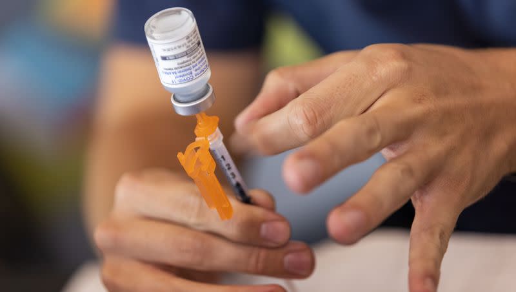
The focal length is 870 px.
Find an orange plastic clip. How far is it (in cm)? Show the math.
Position in the image: (206, 166)
Opposite edges: (197, 115), (221, 218)
Apparent size = sqrt((221 - 197)**2 + (218 - 115)**2) = 106 px
Real size ~ 4.7 cm
Distance = focal length * real size / apparent size = 870 * 4.7 / 106 = 38.6 cm
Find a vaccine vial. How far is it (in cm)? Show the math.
Position in the image: (180, 59)
Opposite edges: (164, 10), (197, 112)
Apparent size = sqrt((197 - 164)**2 + (112 - 10)**2) = 107 px
Real size ~ 4.3 cm
Distance = focal length * real size / apparent size = 870 * 4.3 / 107 = 35.0 cm
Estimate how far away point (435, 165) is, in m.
0.369
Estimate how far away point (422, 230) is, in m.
0.363
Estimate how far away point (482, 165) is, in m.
0.384
